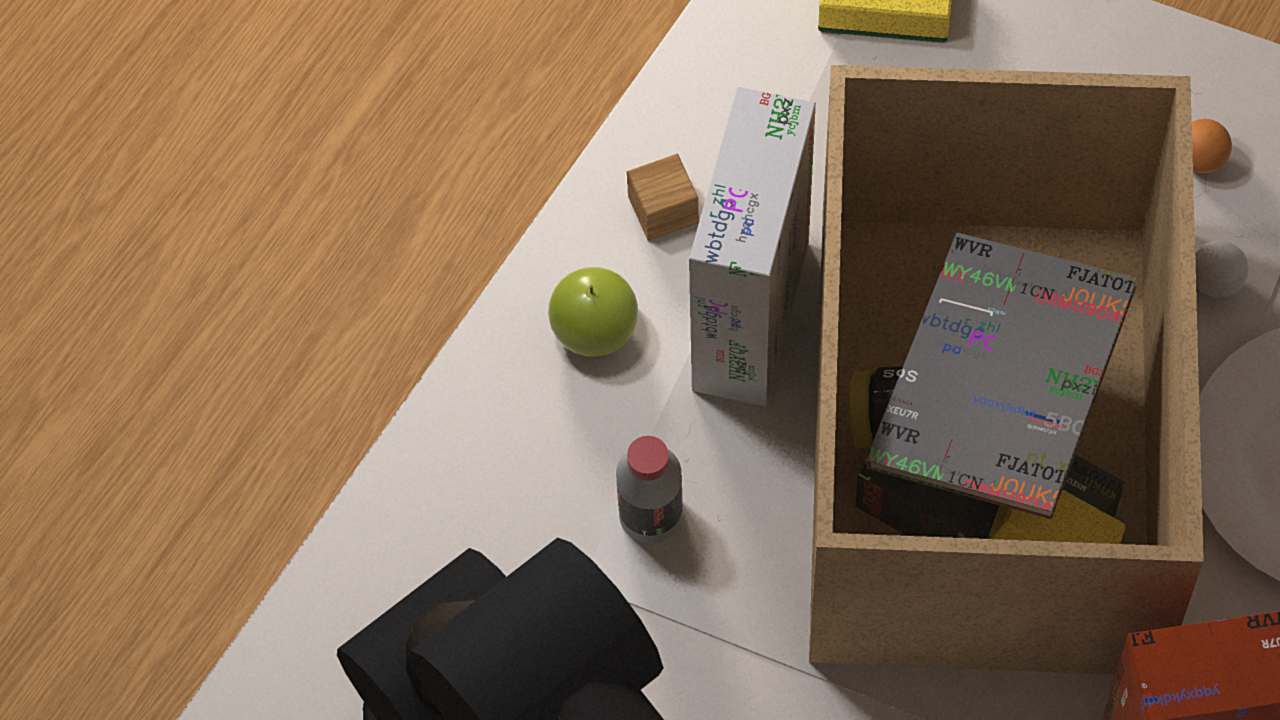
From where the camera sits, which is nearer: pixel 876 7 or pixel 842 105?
pixel 842 105

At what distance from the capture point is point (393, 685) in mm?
2189

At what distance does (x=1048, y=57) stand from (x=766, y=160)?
0.385 metres

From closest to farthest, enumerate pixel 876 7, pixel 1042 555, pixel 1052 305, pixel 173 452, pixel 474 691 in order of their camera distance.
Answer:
pixel 474 691 < pixel 1042 555 < pixel 1052 305 < pixel 876 7 < pixel 173 452

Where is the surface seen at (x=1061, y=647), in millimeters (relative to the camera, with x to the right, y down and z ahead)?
(304, 207, 2326)

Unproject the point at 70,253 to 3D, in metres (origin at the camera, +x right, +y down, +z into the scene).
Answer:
(-0.587, -0.110, 3.330)

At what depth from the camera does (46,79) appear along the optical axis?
11.229 ft

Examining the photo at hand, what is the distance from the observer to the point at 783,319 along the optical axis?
8.059 ft

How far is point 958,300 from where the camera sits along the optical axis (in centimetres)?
234.5

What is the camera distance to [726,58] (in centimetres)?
261.2

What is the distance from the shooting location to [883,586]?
2.239 metres

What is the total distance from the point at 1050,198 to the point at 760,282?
1.028 ft

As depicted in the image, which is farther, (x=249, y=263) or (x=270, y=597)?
(x=249, y=263)

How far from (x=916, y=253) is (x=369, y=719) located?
0.569 m

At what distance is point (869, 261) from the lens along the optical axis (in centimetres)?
252.1

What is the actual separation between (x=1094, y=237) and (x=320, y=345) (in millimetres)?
1016

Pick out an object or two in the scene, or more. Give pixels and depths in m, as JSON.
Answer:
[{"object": "block", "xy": [663, 197], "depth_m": 2.507}, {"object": "ball", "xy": [1220, 269], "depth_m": 2.468}]

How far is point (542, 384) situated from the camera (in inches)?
97.90
